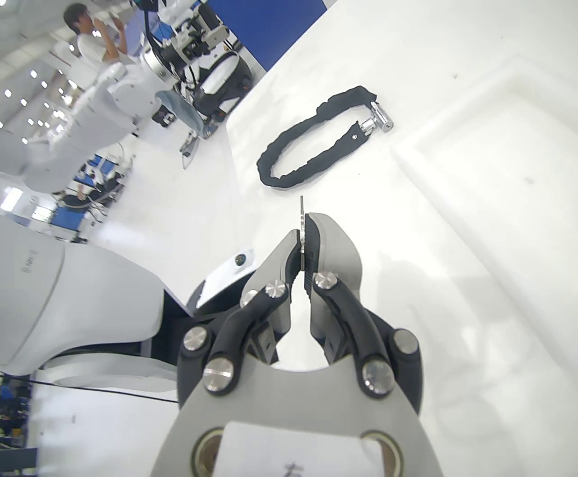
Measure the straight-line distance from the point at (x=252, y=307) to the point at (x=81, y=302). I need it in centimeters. 40.5 cm
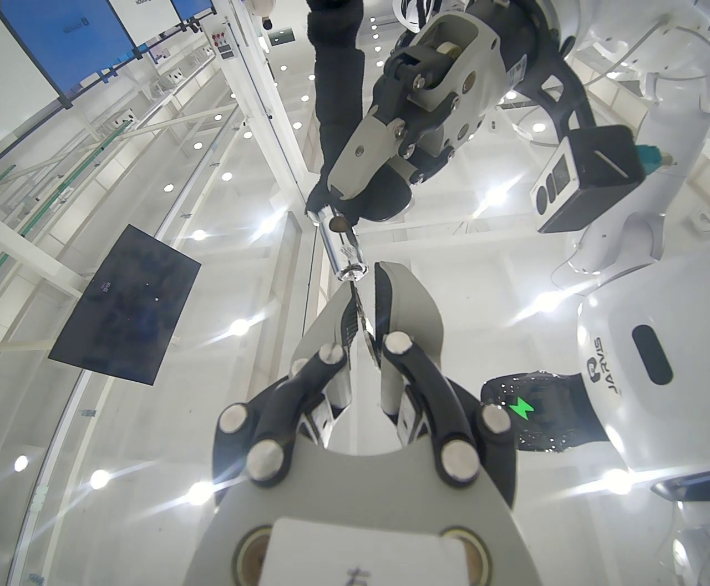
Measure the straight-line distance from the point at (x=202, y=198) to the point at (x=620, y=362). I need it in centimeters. 563.9 cm
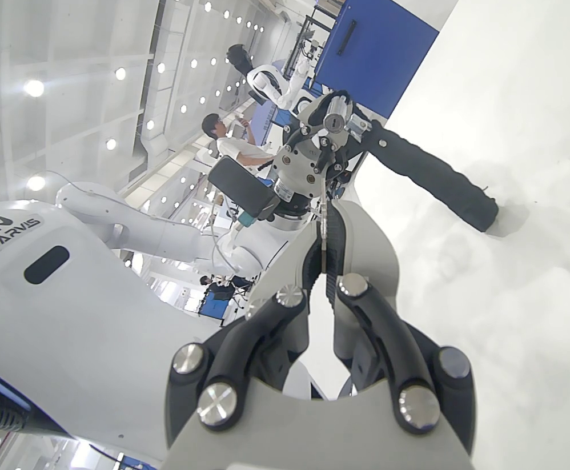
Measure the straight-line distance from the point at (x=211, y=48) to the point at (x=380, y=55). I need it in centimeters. 620.7 cm
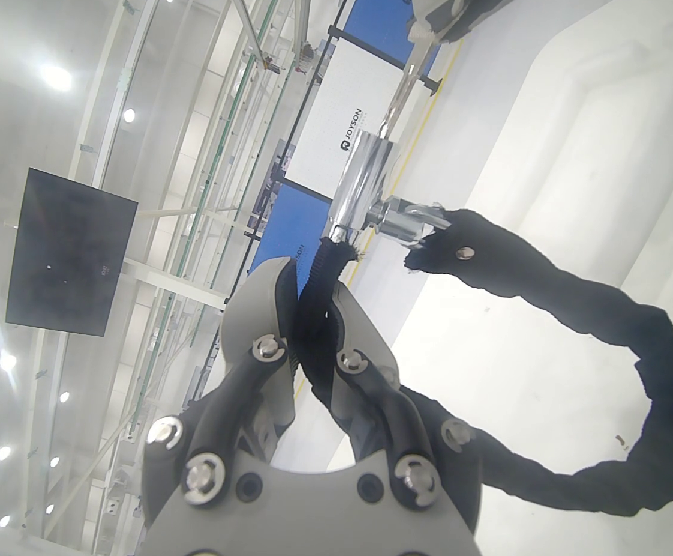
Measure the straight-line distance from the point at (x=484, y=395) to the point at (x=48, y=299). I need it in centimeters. 362.4 cm
